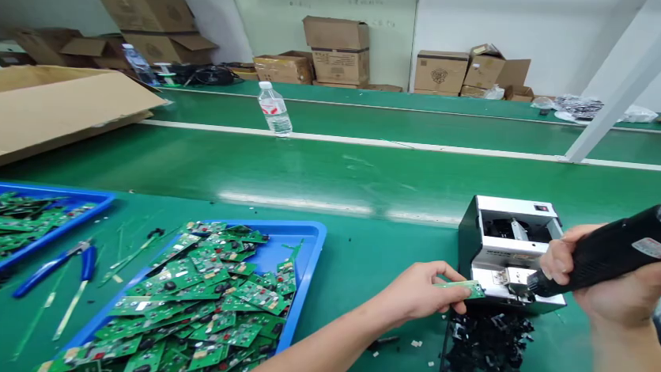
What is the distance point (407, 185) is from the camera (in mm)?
628

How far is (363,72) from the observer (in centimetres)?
262.1

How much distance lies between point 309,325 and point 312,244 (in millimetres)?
153

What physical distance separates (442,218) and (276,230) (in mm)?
343

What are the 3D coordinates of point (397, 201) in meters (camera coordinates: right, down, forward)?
(0.166, 0.049, 0.591)

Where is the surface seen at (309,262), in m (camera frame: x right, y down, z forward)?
(-0.027, 0.167, 0.450)

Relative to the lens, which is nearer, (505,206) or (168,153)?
(505,206)

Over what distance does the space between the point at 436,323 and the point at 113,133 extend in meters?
1.290

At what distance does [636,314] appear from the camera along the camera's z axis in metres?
0.141

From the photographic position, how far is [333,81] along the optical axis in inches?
105.57

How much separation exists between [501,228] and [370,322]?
0.312m

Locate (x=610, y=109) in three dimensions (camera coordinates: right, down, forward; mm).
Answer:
(750, -277, 475)

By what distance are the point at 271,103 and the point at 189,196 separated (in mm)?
424

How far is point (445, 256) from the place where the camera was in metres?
0.436

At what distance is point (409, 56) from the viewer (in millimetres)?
2649

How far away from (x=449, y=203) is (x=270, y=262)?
40.8 centimetres

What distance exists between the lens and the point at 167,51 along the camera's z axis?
3198 millimetres

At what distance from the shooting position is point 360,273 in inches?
17.40

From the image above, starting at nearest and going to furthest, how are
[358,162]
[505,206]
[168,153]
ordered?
[505,206]
[358,162]
[168,153]

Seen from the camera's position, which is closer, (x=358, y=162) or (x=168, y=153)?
(x=358, y=162)

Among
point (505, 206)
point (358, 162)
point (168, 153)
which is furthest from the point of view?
point (168, 153)

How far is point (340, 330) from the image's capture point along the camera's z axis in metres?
0.275
